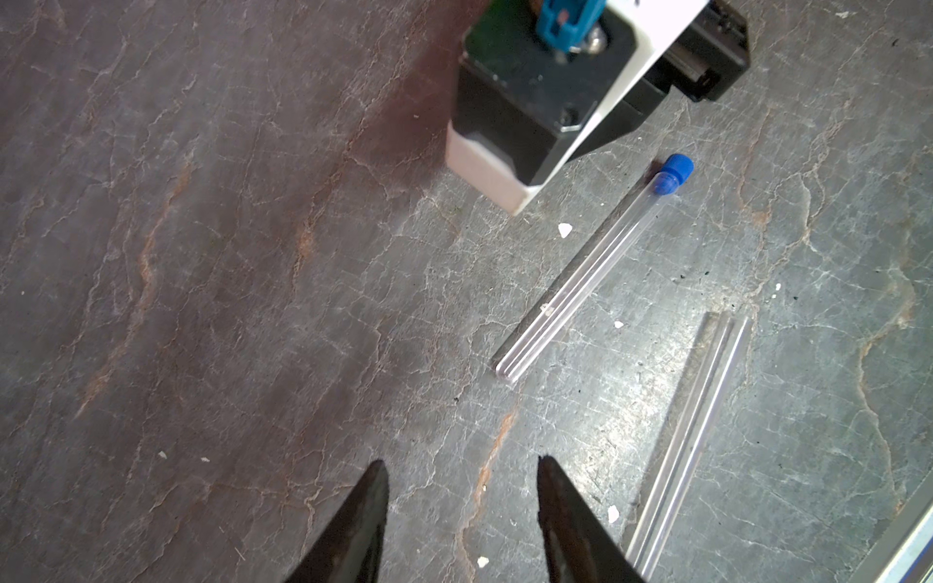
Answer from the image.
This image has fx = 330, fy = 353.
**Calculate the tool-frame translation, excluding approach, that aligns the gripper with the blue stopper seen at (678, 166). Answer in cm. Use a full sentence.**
To center the blue stopper seen at (678, 166) on the tool axis, the gripper moves 12.6 centimeters to the right and 6.2 centimeters up.

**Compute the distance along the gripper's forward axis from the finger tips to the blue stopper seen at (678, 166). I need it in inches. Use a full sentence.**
In the gripper's forward direction, the gap from the tips to the blue stopper seen at (678, 166) measures 5.5 inches.

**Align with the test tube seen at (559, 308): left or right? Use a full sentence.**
For alignment with the test tube seen at (559, 308), the direction of travel is right.

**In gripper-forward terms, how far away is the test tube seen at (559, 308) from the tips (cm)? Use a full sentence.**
Ignoring sideways offset, the test tube seen at (559, 308) is ahead of the fingertips along the gripper's pointing direction by 11.4 centimeters.

